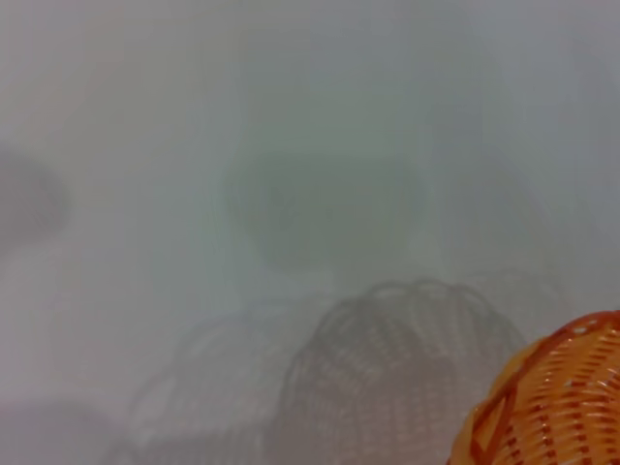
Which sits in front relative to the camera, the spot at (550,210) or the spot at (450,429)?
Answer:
The spot at (450,429)
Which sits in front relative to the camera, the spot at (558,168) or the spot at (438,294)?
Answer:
The spot at (438,294)
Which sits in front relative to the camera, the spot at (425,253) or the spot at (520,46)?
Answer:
The spot at (425,253)
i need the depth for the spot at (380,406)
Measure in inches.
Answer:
10.6 in
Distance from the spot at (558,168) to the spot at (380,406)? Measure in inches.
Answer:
9.2 in
